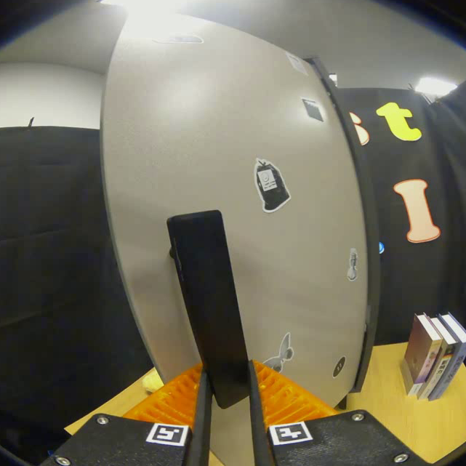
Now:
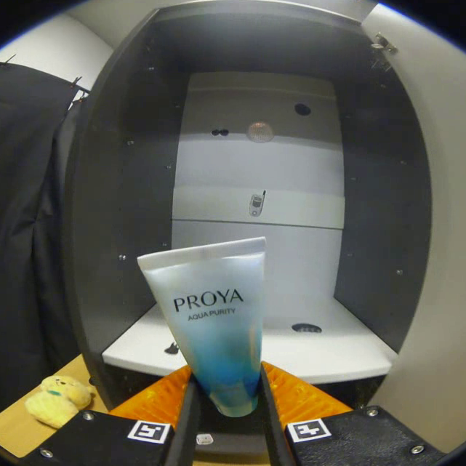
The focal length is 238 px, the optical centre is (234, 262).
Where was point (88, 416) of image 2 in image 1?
on the gripper
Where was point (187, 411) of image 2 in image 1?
on the gripper
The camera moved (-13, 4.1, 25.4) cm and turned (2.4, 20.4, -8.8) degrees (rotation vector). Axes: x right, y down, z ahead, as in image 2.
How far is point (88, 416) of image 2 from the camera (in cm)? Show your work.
Same point in image 1: it moves with the camera, so can't triangulate
Depth ≈ 6.1 cm
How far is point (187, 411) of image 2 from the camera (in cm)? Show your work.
Same point in image 1: it moves with the camera, so can't triangulate
Depth ≈ 8.4 cm
